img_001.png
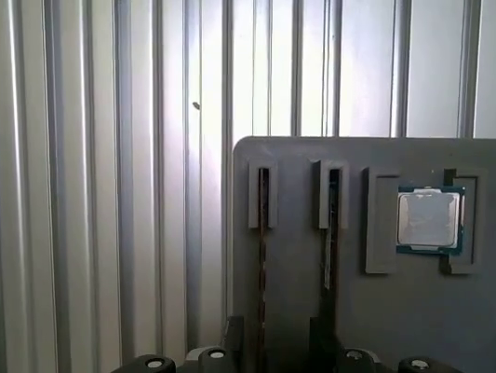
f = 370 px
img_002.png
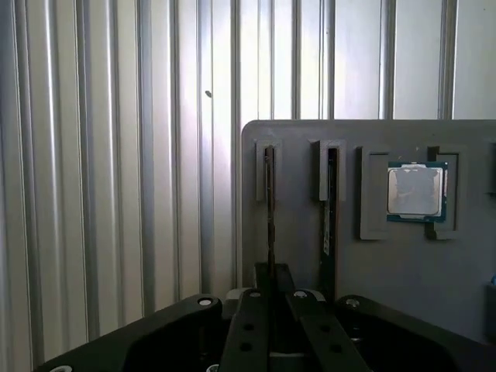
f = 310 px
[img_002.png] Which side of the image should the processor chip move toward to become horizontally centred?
left

